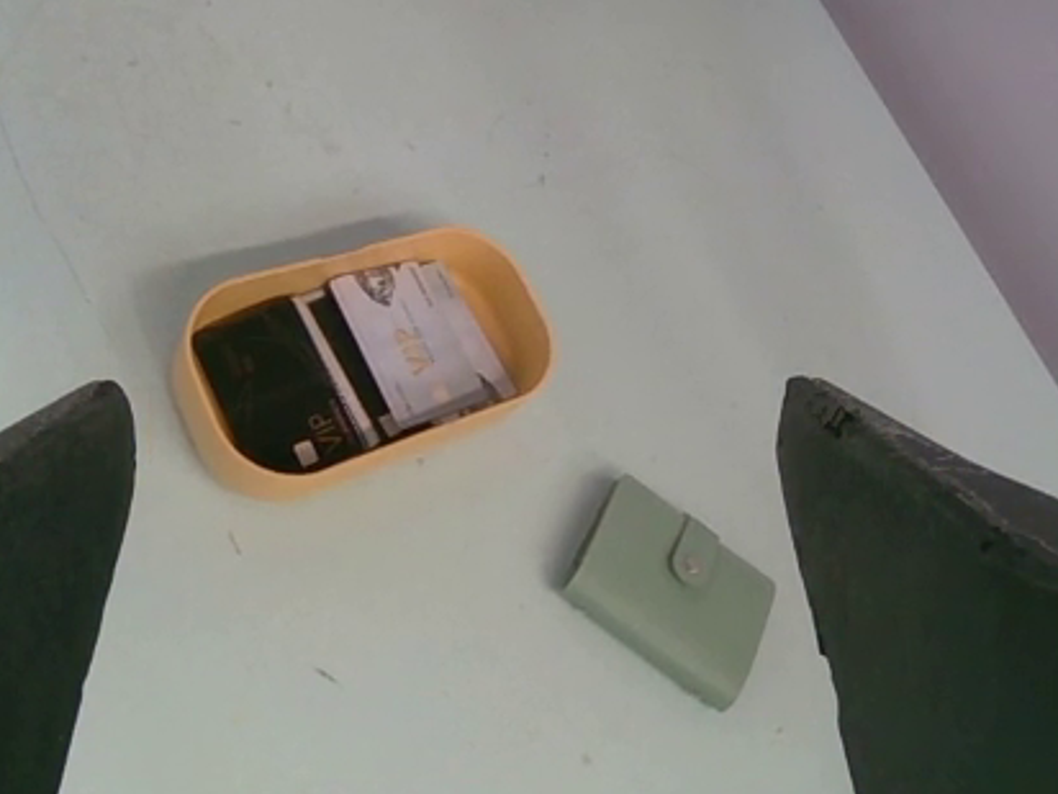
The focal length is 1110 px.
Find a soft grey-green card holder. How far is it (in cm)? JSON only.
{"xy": [661, 584], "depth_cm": 56.2}
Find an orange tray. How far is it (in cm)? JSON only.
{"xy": [486, 276], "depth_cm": 60.1}
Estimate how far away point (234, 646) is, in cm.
47.8
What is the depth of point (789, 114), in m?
0.836
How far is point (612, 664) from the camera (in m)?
0.551
